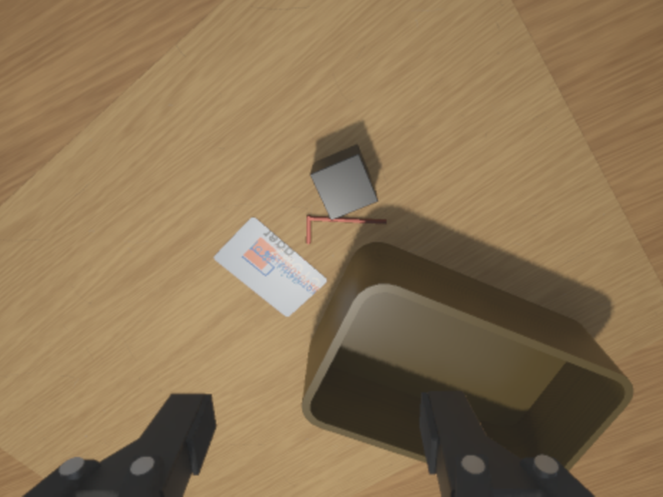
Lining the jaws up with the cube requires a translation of 1 centimeter to the right and 1 centimeter up.
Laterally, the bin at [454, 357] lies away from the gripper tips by 11 centimeters to the right.
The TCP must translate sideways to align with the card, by 6 centimeters to the left.
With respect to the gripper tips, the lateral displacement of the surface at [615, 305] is 25 centimeters to the right.
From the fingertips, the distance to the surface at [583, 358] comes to 28 centimeters.
